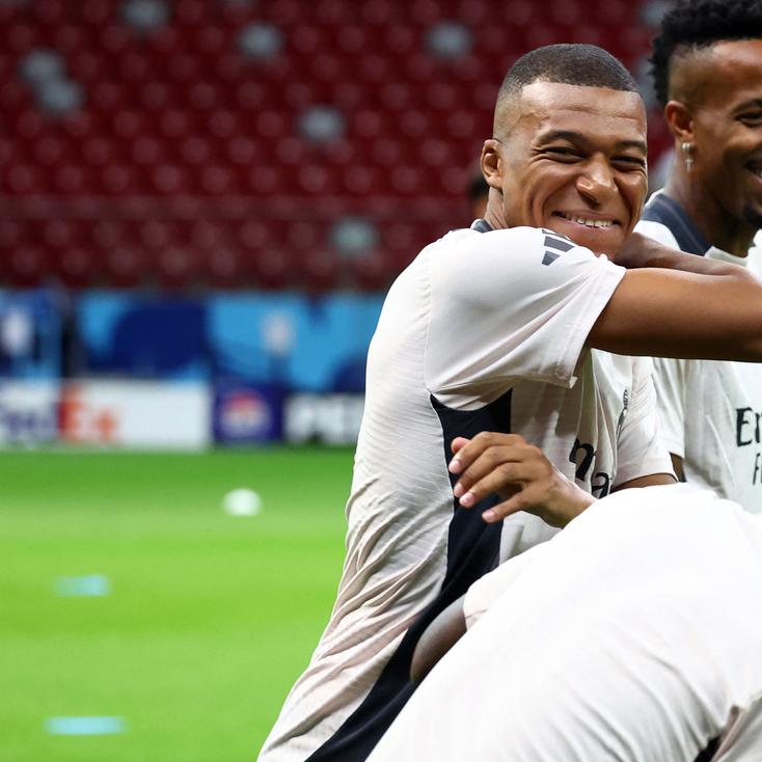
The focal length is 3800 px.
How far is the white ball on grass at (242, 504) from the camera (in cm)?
3115.6
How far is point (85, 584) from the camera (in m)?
22.531
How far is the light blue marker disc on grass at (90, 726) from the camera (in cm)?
1535.9
